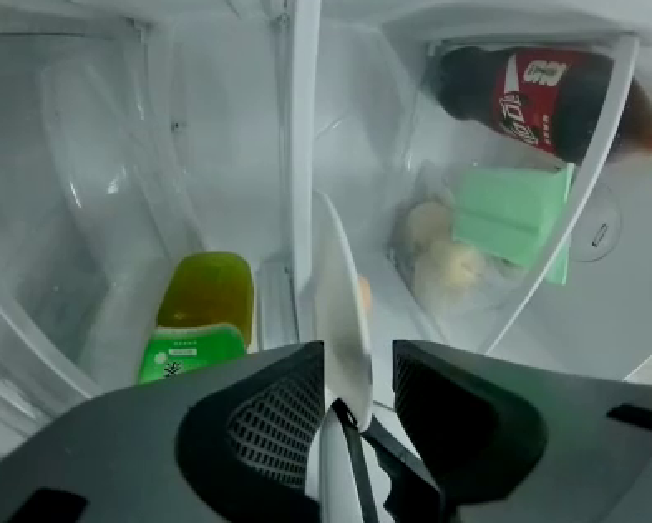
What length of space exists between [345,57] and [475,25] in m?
0.170

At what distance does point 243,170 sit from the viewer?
348 millimetres

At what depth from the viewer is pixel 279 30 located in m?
0.231

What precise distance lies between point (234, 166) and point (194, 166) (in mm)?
57

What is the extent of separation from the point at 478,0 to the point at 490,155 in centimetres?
34.8

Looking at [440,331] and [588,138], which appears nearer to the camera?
[588,138]

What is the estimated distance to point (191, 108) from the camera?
277mm

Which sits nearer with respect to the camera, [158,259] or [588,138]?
[588,138]

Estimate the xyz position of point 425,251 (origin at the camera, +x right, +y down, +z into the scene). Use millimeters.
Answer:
(154, -13, 371)

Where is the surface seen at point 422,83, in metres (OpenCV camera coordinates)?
(0.137, -0.262, 0.295)

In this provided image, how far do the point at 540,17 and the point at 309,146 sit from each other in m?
0.212

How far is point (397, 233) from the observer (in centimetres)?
46.0

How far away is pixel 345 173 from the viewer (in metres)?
0.380

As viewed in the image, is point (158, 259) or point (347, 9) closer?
point (347, 9)

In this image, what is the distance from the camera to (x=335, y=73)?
0.278 metres

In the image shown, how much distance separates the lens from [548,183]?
5.98 inches

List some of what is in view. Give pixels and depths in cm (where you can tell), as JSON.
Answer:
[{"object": "cola bottle", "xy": [543, 102], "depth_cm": 13.4}, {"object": "green packet", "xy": [511, 221], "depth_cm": 19.7}, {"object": "green bottle", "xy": [196, 311], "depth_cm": 27.9}, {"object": "plate", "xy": [342, 296]}]

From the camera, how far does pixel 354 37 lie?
24.6 cm
